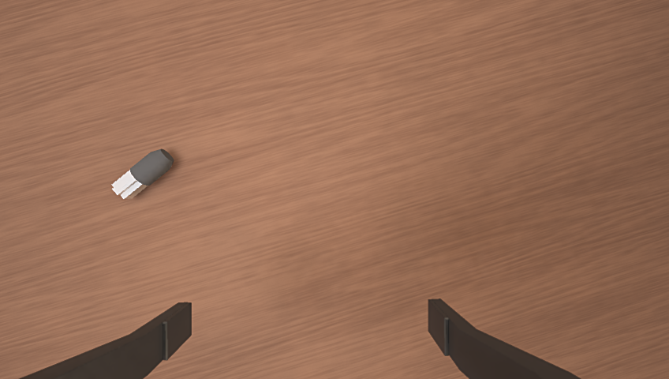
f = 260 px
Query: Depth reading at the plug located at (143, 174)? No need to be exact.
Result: 16 cm
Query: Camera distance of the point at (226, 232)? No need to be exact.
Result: 17 cm
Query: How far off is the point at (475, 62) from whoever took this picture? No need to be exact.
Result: 18 cm
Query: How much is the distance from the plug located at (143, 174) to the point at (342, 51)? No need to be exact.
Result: 15 cm
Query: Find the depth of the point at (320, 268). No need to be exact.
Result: 18 cm
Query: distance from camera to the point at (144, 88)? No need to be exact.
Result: 17 cm
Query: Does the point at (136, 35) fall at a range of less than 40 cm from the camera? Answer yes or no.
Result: Yes
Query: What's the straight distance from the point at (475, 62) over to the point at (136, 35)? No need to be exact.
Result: 23 cm
